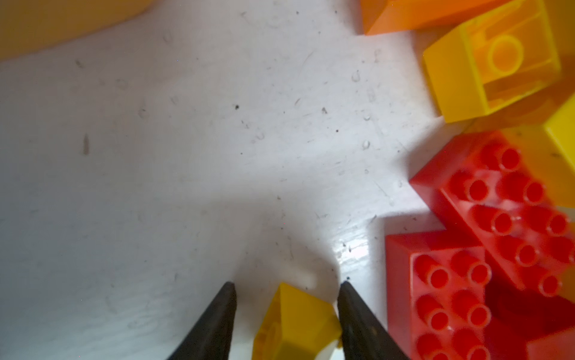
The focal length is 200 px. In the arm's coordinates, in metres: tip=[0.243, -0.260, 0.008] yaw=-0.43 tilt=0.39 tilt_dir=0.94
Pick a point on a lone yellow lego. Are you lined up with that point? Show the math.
Lone yellow lego: at (298, 317)
Going straight down, the gripper lands at: (286, 290)
Error right in the picture ≈ 0.003 m
Error up in the picture ≈ -0.003 m
Picture right, in the arm's axes = (cos(yaw), sin(yaw)) = (cos(-0.43), sin(-0.43)) = (0.909, -0.417)
Picture up, in the arm's axes = (-sin(yaw), cos(yaw)) = (0.417, 0.909)
Move = error right × picture right + error up × picture up = 0.003 × (0.909, -0.417) + (-0.003) × (0.417, 0.909) = (0.001, -0.004) m
New position = tip + move = (0.243, -0.260) + (0.001, -0.004) = (0.244, -0.264) m
Distance to move = √(0.001² + (-0.004)²) = 0.004 m
Lined up (within 0.02 m)? 0.004 < 0.02, so yes
